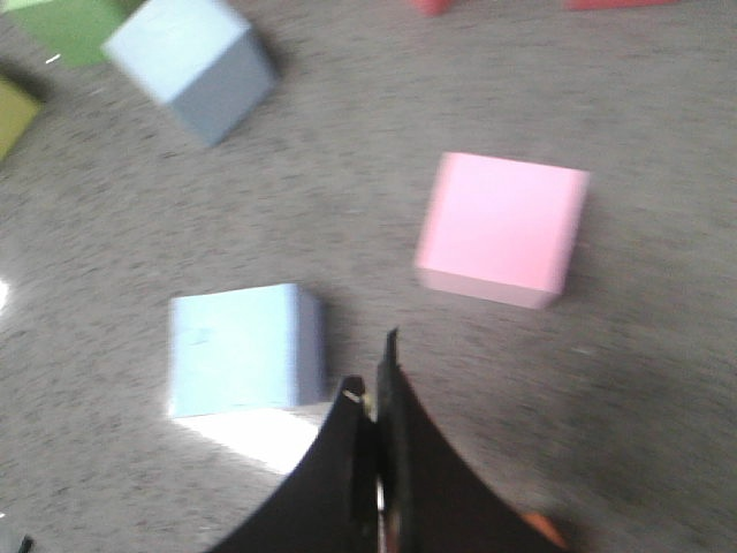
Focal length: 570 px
**Need depth of the spot at x=455, y=234 from the camera. Roughly is fine.**
269 millimetres

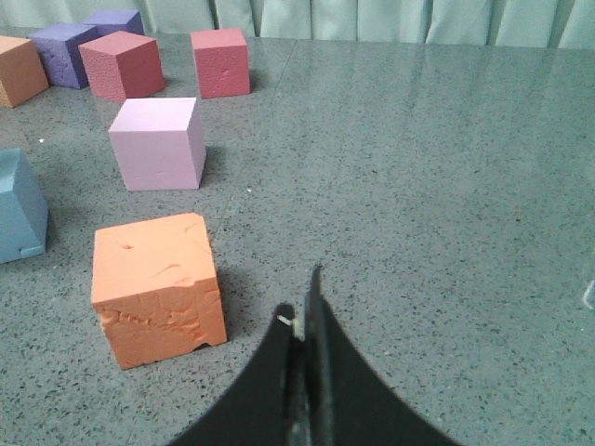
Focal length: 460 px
**Need depth of the spot at x=138, y=43 from the camera. Roughly is fine.**
528 millimetres

